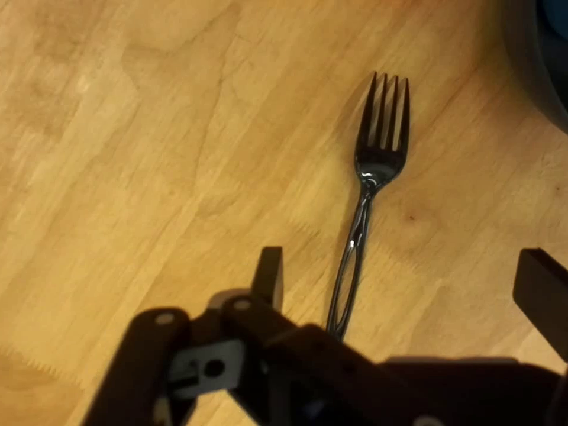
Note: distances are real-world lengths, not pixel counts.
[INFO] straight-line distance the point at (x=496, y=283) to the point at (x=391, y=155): 11.9 cm.
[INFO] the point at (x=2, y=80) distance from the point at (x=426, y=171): 22.8 cm.
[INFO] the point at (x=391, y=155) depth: 23.1 cm.
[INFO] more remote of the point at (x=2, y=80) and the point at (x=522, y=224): The point at (x=522, y=224).
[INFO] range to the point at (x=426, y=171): 25.0 cm.
